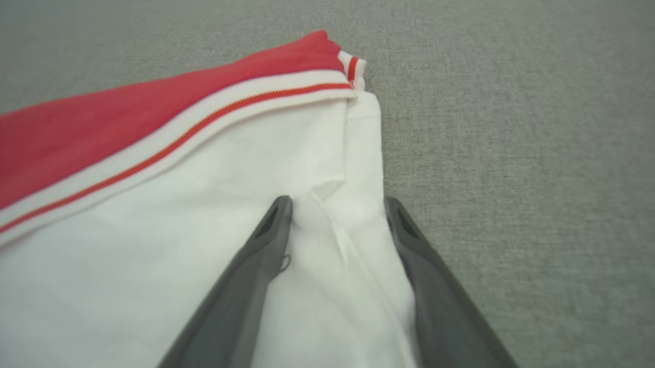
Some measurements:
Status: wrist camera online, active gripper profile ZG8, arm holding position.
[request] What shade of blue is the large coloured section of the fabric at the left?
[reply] It's red, not blue.
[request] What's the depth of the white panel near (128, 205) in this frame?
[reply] 106 mm
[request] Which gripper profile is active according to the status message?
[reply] The active gripper profile is ZG8.
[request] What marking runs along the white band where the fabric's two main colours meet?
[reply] A thin red stripe
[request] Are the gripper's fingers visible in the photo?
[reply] Yes, two of them.
